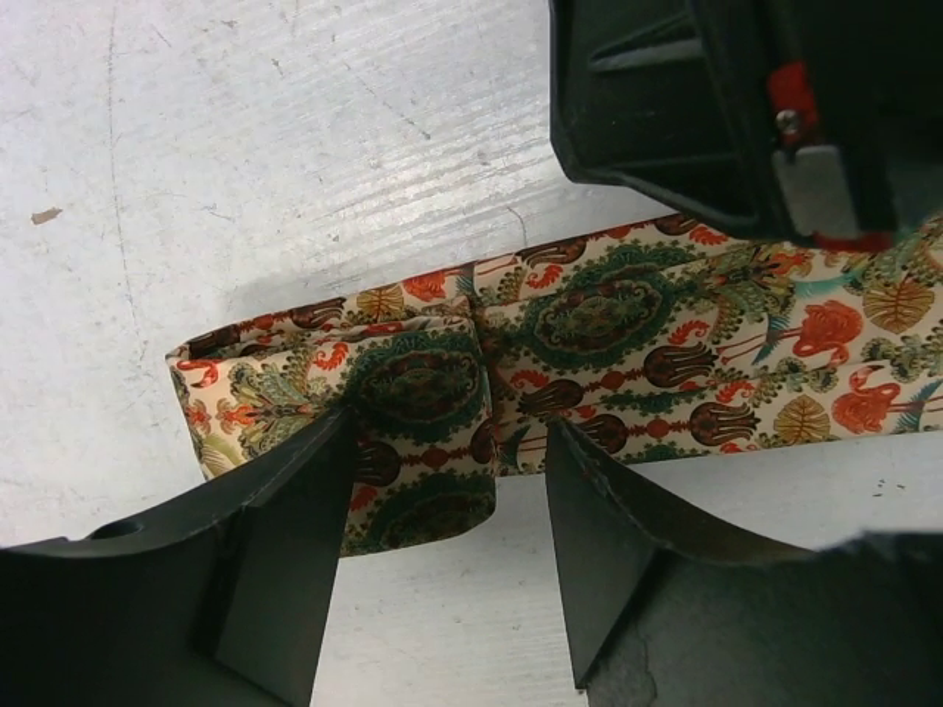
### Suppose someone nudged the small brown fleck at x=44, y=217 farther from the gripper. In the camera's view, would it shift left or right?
Left

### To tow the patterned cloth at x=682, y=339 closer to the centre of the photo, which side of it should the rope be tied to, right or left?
Left

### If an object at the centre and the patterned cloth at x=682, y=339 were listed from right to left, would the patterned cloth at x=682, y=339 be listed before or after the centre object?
Before

